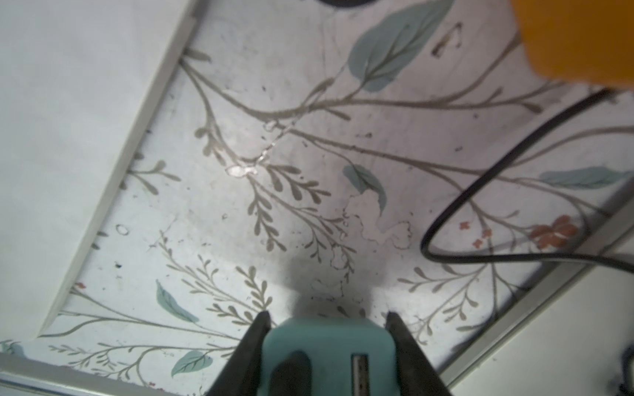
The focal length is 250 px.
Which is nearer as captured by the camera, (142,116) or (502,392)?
(142,116)

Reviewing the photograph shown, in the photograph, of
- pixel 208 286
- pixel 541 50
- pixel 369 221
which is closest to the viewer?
pixel 541 50

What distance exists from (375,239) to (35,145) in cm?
10.8

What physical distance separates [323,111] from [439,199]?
5.0 centimetres

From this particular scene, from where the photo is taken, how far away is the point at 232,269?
0.359ft

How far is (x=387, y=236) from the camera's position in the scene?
9.6 cm

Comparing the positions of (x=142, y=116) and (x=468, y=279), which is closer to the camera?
(x=142, y=116)

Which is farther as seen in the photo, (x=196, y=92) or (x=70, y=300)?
(x=70, y=300)

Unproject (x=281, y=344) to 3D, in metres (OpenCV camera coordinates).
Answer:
(-0.010, 0.041, 0.077)

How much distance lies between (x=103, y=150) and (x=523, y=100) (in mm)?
121

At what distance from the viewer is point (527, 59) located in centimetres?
6.4

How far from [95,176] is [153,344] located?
4.12 inches

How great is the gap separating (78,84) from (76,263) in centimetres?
6.8

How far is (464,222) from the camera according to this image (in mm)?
90

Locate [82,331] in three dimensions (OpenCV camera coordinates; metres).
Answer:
(-0.122, 0.065, 0.139)

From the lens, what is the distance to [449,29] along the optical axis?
0.06 m

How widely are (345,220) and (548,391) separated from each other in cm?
12.7

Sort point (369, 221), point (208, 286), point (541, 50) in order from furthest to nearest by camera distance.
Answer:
1. point (208, 286)
2. point (369, 221)
3. point (541, 50)

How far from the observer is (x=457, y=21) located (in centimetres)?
6.1

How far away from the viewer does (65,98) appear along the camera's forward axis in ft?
0.21

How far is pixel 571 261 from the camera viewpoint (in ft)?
0.28

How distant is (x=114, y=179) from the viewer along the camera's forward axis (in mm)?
80

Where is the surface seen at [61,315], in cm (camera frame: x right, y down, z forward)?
(-12.7, 5.5, 13.3)
